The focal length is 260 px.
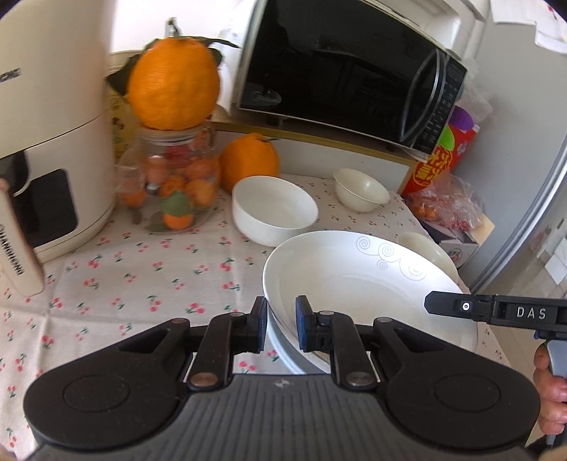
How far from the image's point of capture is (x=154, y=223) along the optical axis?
0.30 m

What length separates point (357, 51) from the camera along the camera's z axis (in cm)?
34.8

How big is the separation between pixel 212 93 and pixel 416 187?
77.2cm

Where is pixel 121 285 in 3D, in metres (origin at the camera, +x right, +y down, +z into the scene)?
(-0.165, 0.046, 0.233)

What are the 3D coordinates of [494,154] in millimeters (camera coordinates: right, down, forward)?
(734, -298, 653)

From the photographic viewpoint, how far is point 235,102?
367 mm

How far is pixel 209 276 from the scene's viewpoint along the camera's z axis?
0.27 meters

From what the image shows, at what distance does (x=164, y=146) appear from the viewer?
0.825ft

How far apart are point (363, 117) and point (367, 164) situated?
143 millimetres

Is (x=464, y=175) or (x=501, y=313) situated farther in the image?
(x=464, y=175)

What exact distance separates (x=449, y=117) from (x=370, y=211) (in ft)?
0.99

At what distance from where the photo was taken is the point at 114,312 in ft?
0.69

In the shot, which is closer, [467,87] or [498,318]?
[498,318]

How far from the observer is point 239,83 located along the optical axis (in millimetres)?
347

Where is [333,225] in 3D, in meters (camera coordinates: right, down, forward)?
(0.082, -0.024, 0.415)

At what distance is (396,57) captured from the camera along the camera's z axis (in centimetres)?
36.7

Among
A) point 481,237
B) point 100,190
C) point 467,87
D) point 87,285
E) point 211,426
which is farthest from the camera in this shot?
point 481,237

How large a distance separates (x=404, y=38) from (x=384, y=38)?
0.05 m

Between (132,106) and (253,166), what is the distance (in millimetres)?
191

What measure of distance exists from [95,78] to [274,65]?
0.26m

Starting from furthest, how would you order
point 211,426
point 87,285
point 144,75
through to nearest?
point 87,285 → point 144,75 → point 211,426

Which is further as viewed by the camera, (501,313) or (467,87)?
(467,87)

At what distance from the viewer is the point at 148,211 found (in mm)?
296
